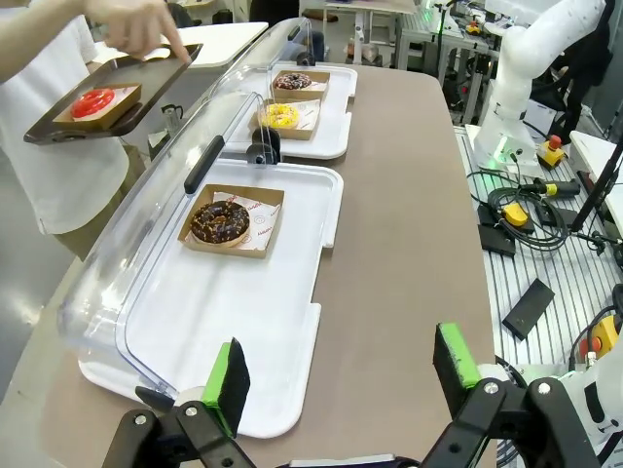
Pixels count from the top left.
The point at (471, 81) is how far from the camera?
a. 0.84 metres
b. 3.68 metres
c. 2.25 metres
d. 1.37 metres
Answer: c. 2.25 metres
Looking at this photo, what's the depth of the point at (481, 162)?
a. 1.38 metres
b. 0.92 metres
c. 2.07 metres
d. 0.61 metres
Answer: b. 0.92 metres
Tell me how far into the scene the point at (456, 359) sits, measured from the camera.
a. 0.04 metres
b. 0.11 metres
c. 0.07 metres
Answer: b. 0.11 metres
